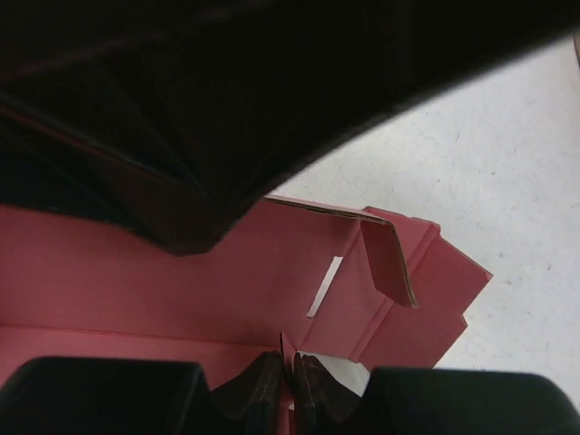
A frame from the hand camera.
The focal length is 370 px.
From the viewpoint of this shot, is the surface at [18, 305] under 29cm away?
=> Yes.
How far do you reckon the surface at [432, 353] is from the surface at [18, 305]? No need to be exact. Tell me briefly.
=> About 15cm apart.
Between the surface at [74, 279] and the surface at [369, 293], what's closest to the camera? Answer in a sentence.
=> The nearer one is the surface at [74, 279].
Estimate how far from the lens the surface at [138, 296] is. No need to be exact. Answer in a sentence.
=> I'd estimate 13cm.
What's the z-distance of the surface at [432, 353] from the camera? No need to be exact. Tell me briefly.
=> Looks like 13cm.
